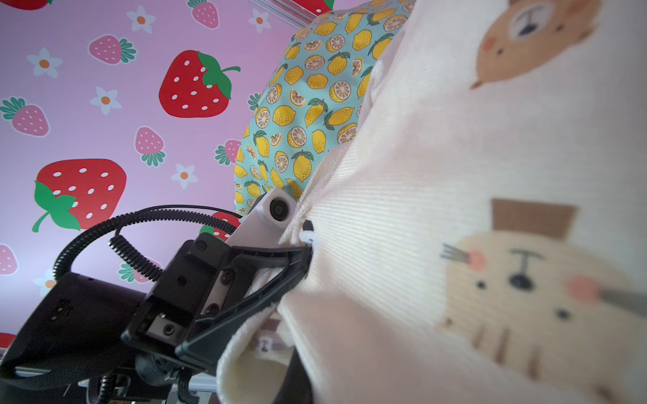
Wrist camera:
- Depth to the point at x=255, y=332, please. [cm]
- Approx. 11.1 cm
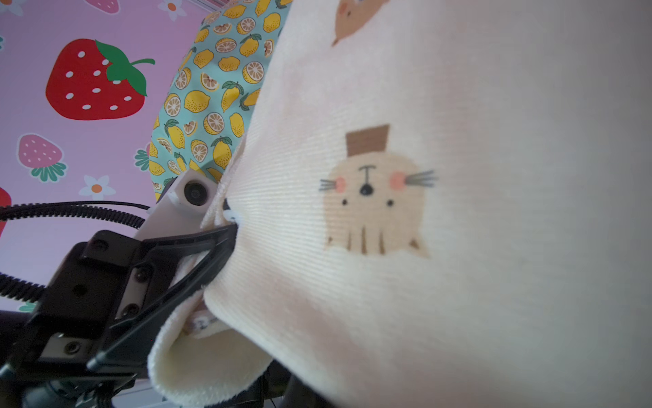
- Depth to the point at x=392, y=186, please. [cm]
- Approx. 6.0 cm
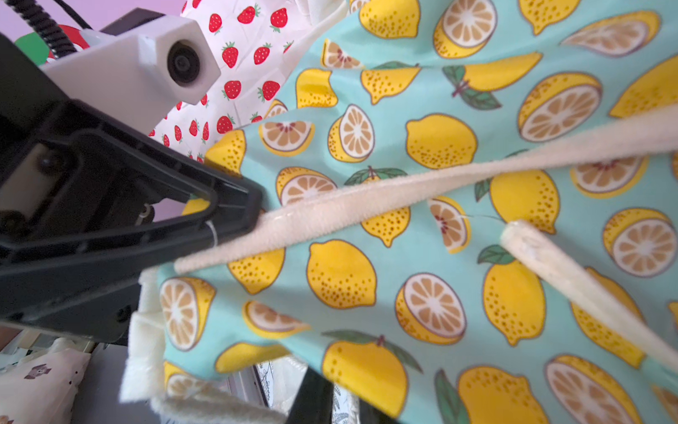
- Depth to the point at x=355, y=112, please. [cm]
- Approx. 10.7 cm
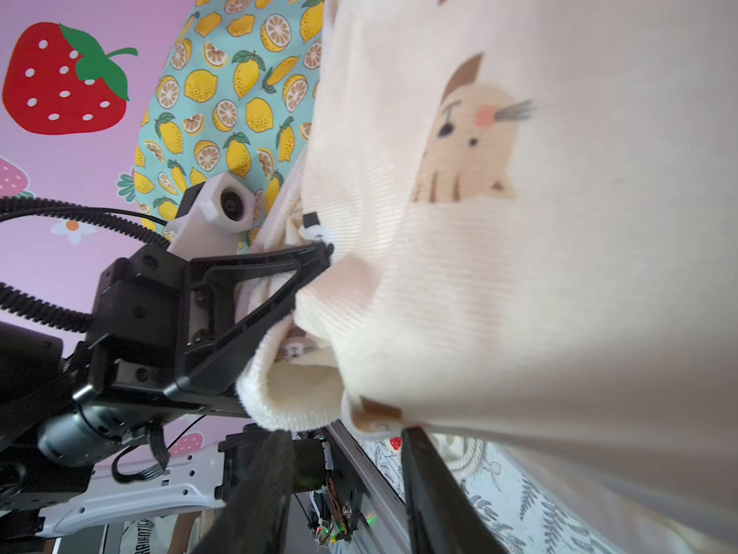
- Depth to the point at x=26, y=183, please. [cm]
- Approx. 47.6 cm
